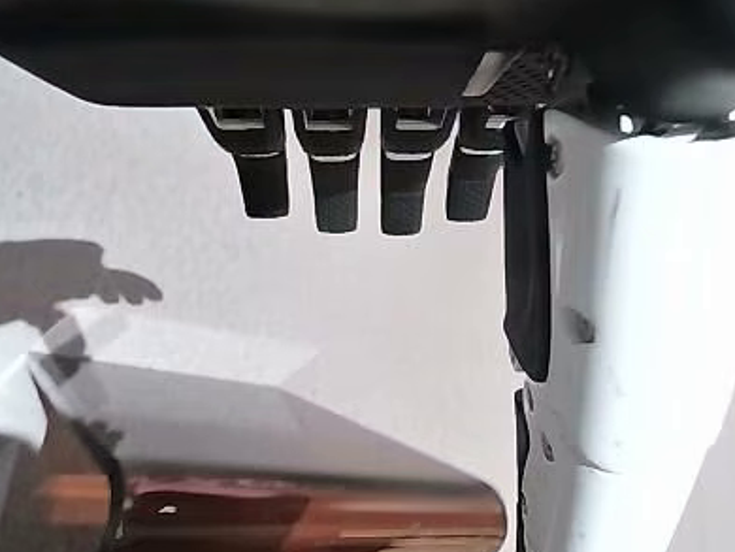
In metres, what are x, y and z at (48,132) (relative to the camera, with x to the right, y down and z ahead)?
(-0.329, -0.147, 0.628)

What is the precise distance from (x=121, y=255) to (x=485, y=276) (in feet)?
1.896

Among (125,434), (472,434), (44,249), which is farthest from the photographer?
(472,434)

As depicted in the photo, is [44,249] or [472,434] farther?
[472,434]

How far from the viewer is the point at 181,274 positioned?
2.288ft

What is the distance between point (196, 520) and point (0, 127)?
1.622 feet

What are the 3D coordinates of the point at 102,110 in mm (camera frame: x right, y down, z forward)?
(-289, -181, 664)

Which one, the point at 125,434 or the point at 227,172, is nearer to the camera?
the point at 125,434

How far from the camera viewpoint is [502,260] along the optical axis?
1.030m

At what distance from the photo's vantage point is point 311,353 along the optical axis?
2.594 feet

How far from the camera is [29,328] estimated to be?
1.960 ft

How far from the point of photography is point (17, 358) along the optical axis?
1.931 feet

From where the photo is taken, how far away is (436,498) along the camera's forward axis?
0.400m

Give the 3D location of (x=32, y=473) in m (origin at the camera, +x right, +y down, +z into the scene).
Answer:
(-0.320, 0.190, 0.586)

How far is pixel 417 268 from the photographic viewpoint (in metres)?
0.920

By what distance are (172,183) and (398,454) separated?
0.419m

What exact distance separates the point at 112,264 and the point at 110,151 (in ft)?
0.409

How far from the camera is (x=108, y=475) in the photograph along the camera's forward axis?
29.0 centimetres

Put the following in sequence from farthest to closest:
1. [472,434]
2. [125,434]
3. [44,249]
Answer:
[472,434], [44,249], [125,434]

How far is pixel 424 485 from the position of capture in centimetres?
40.4

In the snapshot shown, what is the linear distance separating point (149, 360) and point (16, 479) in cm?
16.2

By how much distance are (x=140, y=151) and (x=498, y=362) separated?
2.084 ft
